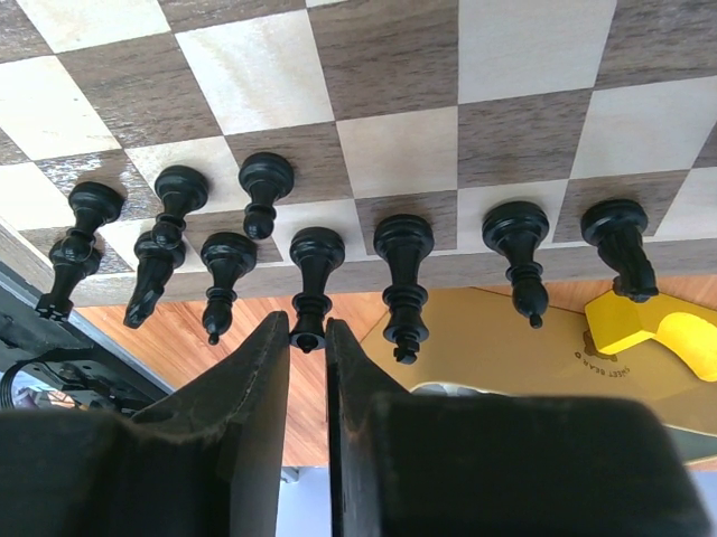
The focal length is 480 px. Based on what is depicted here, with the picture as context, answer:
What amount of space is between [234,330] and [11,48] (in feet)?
0.63

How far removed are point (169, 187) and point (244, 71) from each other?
4.4 cm

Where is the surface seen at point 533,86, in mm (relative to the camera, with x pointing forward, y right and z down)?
(114, 41, -42)

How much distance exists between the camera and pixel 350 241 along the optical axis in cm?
16.5

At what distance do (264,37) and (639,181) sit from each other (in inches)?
4.26

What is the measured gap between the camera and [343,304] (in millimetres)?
250

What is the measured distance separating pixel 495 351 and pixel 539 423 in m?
0.19

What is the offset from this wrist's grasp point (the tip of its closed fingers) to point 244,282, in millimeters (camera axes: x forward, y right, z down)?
(40, -29, -12)

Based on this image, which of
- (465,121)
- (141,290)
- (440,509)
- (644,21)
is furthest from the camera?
(141,290)

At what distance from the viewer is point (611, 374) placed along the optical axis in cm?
23.3

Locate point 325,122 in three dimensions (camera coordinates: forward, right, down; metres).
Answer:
(0.123, -0.009, -0.038)

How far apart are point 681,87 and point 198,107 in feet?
0.38

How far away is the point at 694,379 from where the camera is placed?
251mm

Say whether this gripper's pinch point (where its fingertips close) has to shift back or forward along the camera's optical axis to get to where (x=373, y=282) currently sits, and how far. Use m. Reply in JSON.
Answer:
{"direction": "forward", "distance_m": 0.037}

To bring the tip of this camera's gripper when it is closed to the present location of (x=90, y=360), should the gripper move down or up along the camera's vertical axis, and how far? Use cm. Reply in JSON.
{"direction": "down", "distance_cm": 4.6}

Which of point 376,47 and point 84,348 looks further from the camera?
point 84,348

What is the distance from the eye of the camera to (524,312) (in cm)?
13.6

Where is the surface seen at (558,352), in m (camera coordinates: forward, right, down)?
(0.228, 0.092, 0.039)

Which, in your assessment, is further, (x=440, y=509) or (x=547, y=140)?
(x=547, y=140)

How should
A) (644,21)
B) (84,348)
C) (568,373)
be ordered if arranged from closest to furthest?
(644,21), (568,373), (84,348)

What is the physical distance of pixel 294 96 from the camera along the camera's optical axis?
117mm

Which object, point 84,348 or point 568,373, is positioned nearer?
point 568,373

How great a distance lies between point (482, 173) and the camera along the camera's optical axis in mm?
138

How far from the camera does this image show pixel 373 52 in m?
0.11

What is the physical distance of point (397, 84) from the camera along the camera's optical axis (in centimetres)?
11.4

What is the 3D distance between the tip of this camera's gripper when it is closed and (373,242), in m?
0.04
